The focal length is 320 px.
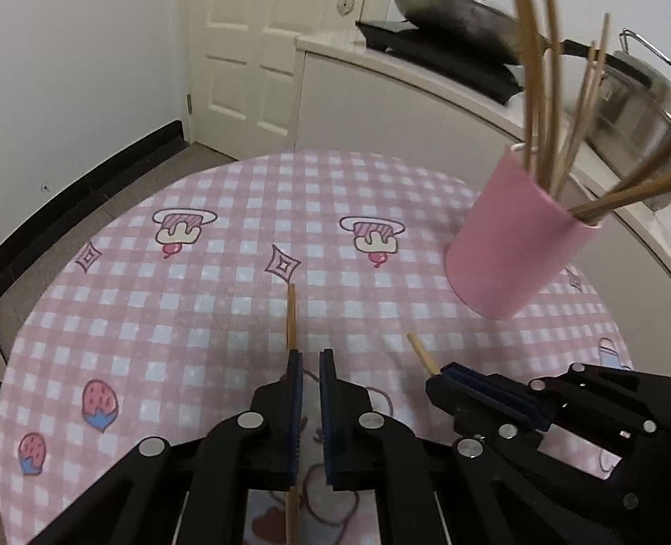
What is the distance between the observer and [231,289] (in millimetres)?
199

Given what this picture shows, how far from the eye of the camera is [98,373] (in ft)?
0.48

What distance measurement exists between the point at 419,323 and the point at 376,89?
1.208ft

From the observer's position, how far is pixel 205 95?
1221 mm

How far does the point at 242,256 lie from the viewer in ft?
0.71

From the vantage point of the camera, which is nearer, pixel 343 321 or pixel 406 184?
pixel 343 321

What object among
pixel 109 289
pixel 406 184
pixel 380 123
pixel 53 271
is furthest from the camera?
pixel 53 271

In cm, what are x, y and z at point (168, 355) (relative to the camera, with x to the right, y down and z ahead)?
(-9.8, 4.9, 16.4)

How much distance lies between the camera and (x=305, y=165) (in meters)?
0.29

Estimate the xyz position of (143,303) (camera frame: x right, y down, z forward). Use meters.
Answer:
(-0.124, 0.020, 0.180)

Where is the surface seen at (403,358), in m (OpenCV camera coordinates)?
(0.043, 0.054, 0.192)

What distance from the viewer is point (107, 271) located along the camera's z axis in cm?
18.7

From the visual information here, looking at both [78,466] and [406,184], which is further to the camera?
[406,184]

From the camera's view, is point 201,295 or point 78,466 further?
point 201,295

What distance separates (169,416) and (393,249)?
195 millimetres

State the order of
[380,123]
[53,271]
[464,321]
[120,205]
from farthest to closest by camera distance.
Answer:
[120,205]
[53,271]
[380,123]
[464,321]

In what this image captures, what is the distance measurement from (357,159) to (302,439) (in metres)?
0.27

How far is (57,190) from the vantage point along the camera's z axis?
3.152 ft

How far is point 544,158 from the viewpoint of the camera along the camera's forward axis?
132 millimetres

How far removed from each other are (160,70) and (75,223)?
806 mm

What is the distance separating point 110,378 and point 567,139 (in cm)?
28.1

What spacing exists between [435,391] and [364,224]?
0.15 metres

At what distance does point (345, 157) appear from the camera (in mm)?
315
